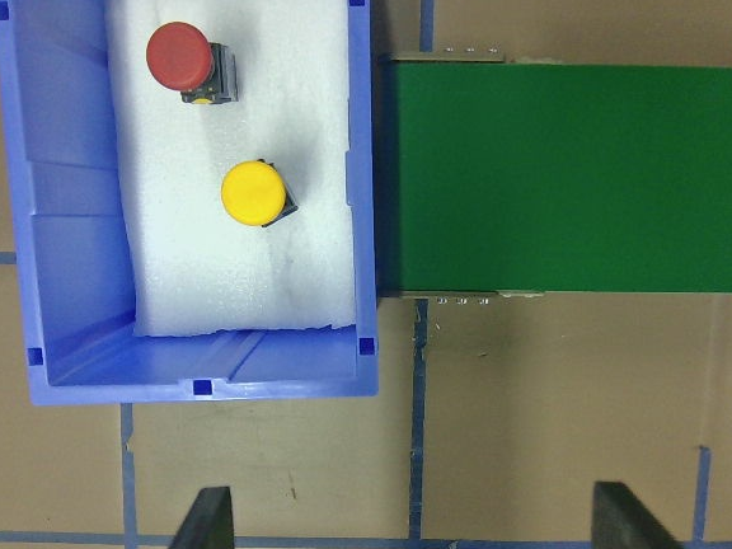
Question: Let me know the depth of the point at [372, 327]. Answer in inches. Use a full sentence.
Answer: In this image, the depth of the point at [372, 327] is roughly 13 in.

Question: How far does the point at [386, 219] sit from the point at [26, 205]? Answer in inches. Use a full sentence.
Answer: Going straight from the point at [26, 205] to the point at [386, 219] covers 8 in.

Question: distance from camera to the point at [439, 150]? Answer in inches. Use a full sentence.
Answer: By my estimate, the point at [439, 150] is 15 in from the camera.

Question: What is the distance between the camera and the point at [613, 366]? Answer in inches. Use a full sentence.
Answer: From where the picture was taken, the point at [613, 366] is about 19 in away.

Question: Which has more distance from the camera: the point at [62, 417] or the point at [26, 205]? Use a full sentence.
Answer: Comparing the point at [26, 205] with the point at [62, 417], the object at greater depth is the point at [62, 417].

Question: What's the 3D distance the point at [372, 327] to the point at [613, 366]? Answer in inches. Use a full sentence.
Answer: The distance from the point at [372, 327] to the point at [613, 366] is 10 in.

